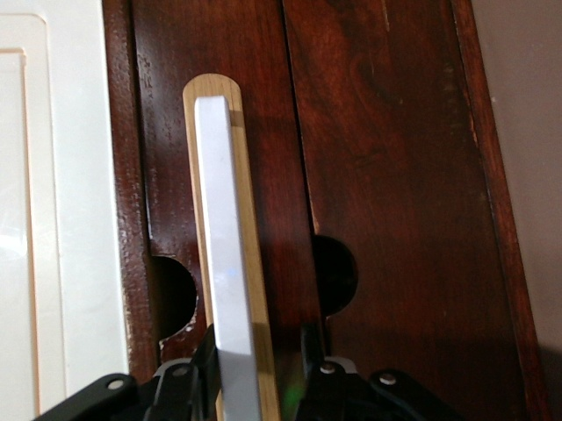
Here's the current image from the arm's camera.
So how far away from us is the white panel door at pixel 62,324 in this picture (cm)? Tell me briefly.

That's 15.7 cm.

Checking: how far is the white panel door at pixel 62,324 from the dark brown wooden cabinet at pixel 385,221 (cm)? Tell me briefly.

The distance is about 16.2 cm.

